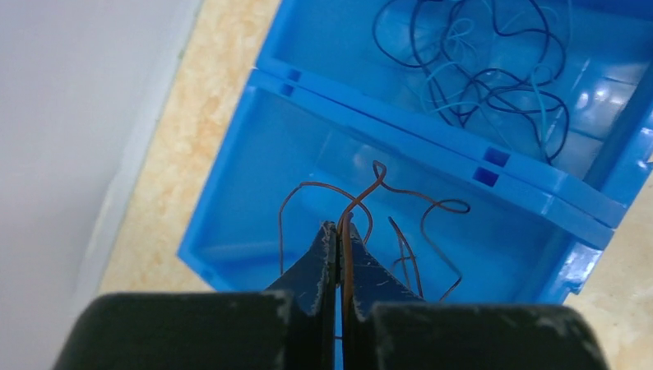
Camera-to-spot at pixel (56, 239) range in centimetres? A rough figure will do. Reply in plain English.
That's 47 centimetres.
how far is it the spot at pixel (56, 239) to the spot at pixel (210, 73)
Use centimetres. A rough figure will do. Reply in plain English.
Somewhere around 30 centimetres.
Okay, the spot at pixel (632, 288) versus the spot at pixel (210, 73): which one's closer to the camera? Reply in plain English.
The spot at pixel (632, 288), it seems.
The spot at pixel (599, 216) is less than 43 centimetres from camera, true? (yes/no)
Yes.
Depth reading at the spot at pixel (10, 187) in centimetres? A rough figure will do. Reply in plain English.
It's 41 centimetres away.
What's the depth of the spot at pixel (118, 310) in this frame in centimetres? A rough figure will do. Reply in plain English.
Close to 3 centimetres.
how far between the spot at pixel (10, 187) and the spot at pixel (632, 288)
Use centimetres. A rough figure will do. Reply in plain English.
Looks like 59 centimetres.
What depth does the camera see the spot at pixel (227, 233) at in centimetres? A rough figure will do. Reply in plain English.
Somewhere near 29 centimetres.
